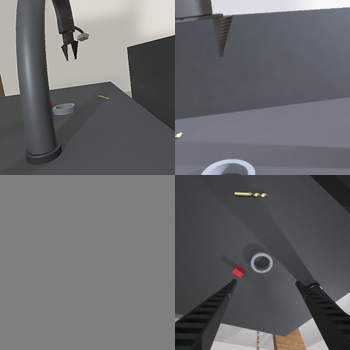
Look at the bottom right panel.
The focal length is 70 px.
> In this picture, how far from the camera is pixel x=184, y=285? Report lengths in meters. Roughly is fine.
around 0.40 metres
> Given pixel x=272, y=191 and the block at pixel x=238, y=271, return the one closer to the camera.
pixel x=272, y=191
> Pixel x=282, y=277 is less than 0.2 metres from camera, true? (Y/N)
N
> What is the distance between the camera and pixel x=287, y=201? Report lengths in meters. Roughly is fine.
around 0.25 metres
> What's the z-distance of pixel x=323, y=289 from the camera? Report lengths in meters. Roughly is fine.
around 0.45 metres
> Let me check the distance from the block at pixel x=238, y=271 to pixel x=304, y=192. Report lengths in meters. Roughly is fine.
around 0.38 metres
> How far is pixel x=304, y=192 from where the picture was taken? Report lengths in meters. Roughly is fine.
around 0.24 metres
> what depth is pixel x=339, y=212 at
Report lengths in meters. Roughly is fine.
around 0.27 metres
